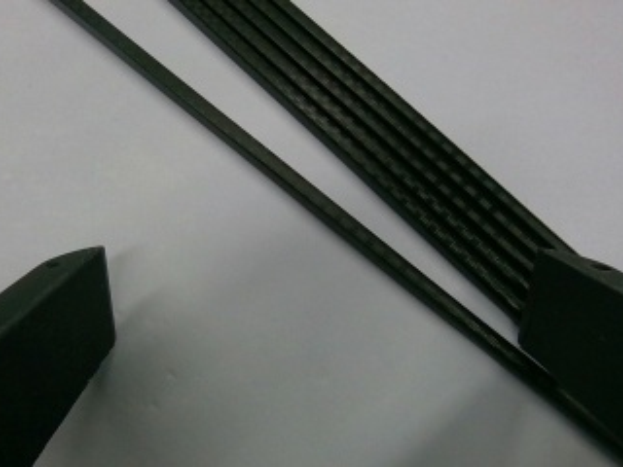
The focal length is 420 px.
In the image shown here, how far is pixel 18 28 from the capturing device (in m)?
0.132

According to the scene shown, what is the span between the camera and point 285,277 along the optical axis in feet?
0.341

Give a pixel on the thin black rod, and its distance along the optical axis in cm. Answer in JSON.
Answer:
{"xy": [275, 170], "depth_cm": 11.5}

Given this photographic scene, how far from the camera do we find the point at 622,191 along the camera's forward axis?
0.123 meters

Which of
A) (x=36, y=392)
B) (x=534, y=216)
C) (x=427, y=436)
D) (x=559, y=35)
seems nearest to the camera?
(x=36, y=392)

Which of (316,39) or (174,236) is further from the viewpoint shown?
(316,39)

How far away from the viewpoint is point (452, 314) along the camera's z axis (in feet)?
0.340

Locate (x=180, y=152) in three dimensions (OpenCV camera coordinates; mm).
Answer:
(-37, -23, 116)

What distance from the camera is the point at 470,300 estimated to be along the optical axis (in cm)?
10.6

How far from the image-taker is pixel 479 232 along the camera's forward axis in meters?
0.113

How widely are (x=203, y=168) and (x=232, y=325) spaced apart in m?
0.045

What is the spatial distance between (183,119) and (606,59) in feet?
0.453

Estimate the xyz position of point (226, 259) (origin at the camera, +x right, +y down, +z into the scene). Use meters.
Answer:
(-0.021, 0.007, 0.104)

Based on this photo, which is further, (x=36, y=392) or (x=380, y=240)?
(x=380, y=240)

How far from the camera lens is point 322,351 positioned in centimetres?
9.7

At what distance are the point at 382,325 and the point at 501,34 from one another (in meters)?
0.111

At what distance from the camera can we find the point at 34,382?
5.8 cm

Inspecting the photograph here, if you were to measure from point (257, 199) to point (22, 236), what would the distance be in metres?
0.061
